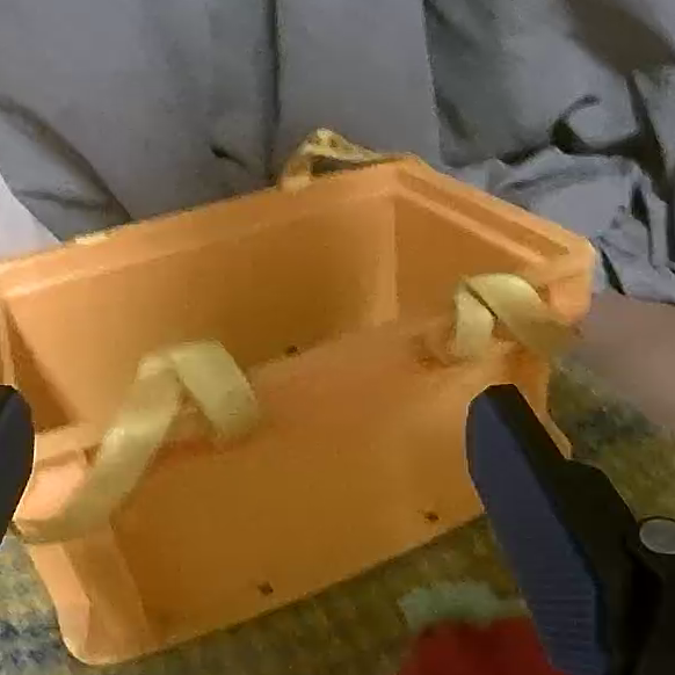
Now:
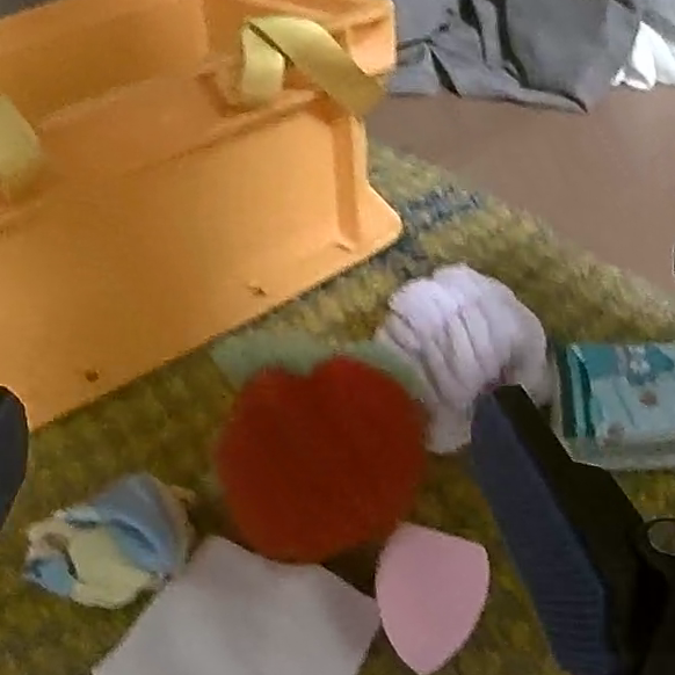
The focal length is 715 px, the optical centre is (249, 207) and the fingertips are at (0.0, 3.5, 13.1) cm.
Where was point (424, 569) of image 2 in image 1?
out of view
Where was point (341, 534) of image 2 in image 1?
out of view
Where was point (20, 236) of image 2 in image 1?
[220, 473]
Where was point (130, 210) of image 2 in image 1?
[326, 451]
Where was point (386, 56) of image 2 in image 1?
[582, 302]
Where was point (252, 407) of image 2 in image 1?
[428, 652]
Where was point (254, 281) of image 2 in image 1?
[429, 507]
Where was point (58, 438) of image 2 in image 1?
[227, 646]
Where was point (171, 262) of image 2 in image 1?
[355, 493]
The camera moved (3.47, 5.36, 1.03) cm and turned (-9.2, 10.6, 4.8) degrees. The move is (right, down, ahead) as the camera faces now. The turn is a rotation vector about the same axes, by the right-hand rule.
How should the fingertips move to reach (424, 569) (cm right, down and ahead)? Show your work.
Match in image 1: out of view, so can't triangulate
Depth ~ 20.4 cm
Right of the camera ~ 5.6 cm
Down from the camera ~ 11.7 cm
Offset = (right, down, depth) - fingertips = (5.6, 11.7, 20.4) - (0.0, 3.5, 13.1) = (5.6, 8.2, 7.3) cm
Between the fingers? no
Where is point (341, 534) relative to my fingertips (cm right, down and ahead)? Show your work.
Match in image 1: out of view, so can't triangulate
Depth ~ 21.7 cm
Right of the camera ~ 3.1 cm
Down from the camera ~ 10.8 cm
Offset = (right, down, depth) - fingertips = (3.1, 10.8, 21.7) - (0.0, 3.5, 13.1) = (3.1, 7.3, 8.6) cm
Between the fingers? no
